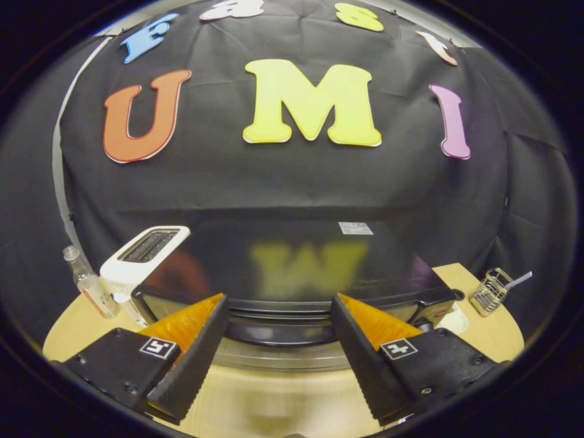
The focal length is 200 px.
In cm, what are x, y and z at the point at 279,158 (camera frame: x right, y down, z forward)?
(-3.0, -16.6, 46.4)

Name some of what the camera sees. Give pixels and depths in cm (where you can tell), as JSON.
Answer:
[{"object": "white slot toaster", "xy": [143, 258], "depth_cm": 25.7}, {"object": "table", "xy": [271, 404]}, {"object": "black toaster oven", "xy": [291, 267], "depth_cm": 20.6}, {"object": "small wire basket", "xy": [492, 289]}, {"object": "white dish", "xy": [455, 319]}, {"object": "clear bottle", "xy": [90, 283]}]

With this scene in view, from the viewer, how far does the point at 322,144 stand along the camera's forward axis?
0.462 metres

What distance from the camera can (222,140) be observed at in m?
0.436

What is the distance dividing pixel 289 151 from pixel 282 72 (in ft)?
0.891

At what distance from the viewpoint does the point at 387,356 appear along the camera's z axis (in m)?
0.058

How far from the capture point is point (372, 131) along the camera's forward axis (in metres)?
0.455

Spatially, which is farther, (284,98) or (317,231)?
(284,98)

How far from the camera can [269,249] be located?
246 millimetres

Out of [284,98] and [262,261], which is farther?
[284,98]

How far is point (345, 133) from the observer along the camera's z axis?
17.97 inches

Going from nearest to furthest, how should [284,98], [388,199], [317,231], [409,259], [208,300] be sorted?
[208,300]
[409,259]
[317,231]
[284,98]
[388,199]

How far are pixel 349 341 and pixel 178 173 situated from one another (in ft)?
1.711

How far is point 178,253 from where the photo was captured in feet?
0.738

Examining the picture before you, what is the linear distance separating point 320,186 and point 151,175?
1.471ft

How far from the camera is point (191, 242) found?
257mm

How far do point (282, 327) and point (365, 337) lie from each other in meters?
0.078

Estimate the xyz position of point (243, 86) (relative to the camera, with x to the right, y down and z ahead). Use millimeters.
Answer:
(-120, -396, 397)
